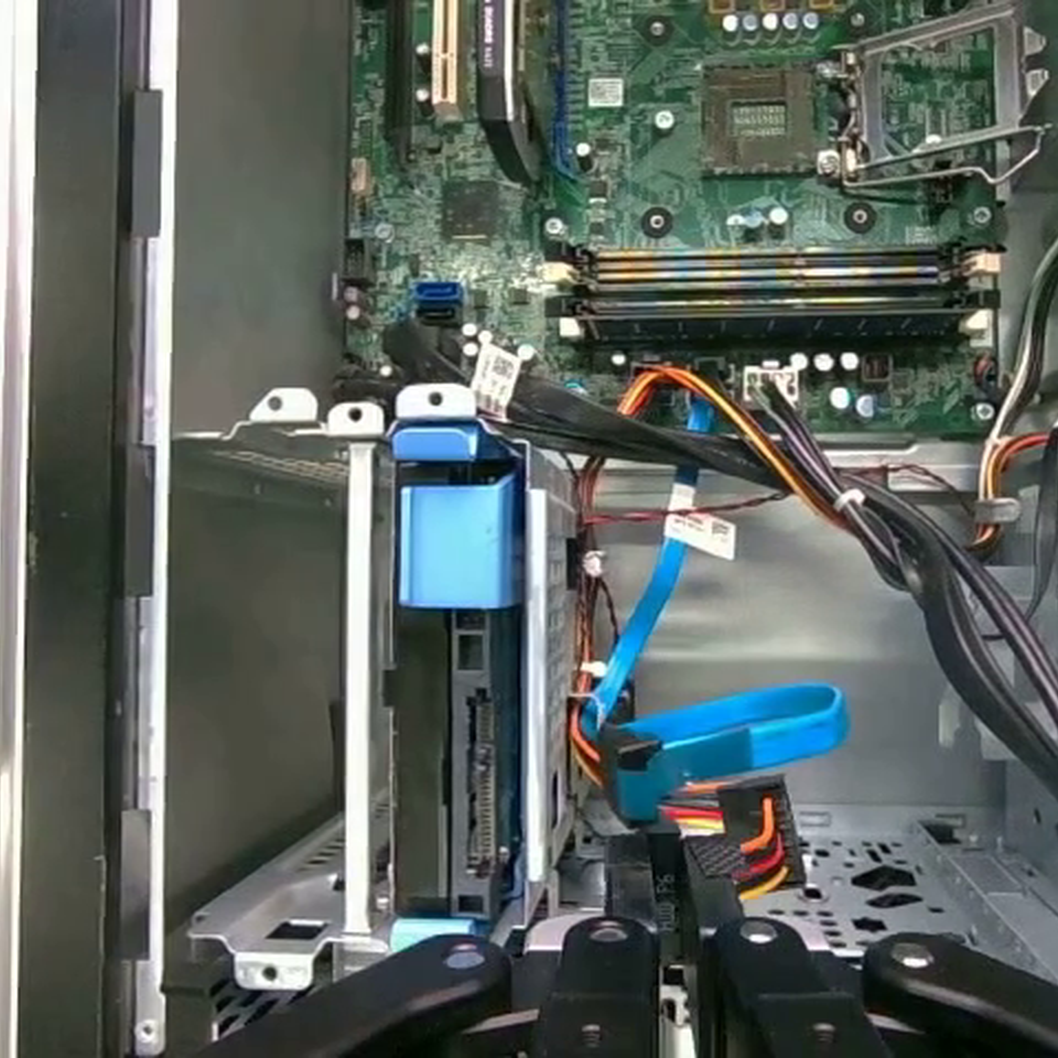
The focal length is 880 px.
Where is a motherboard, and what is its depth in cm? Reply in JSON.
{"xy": [600, 188], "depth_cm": 33.0}
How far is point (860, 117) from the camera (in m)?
0.32
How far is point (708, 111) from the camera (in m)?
0.33
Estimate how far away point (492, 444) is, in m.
0.19
